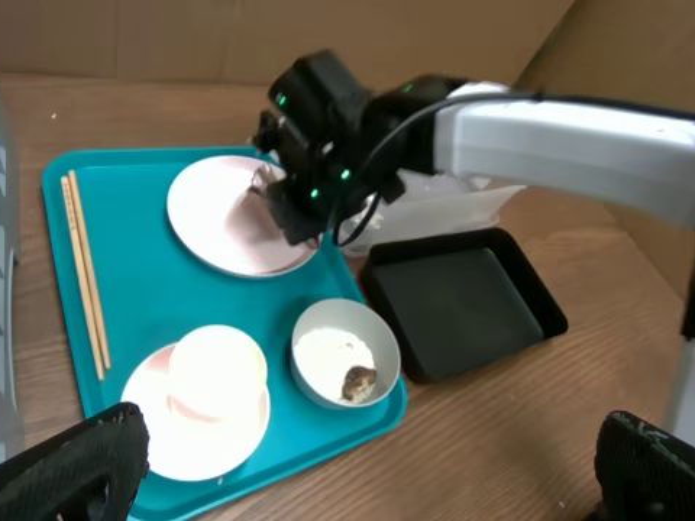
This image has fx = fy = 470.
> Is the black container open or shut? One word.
Open
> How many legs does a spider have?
A spider has eight legs.
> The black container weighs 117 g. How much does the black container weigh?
The black container weighs 117 g.
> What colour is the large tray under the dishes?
The large tray is teal.
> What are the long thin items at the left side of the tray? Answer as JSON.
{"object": "chopsticks"}
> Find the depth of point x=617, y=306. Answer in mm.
About 786 millimetres.
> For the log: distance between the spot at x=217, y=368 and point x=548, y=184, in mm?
About 290 millimetres.
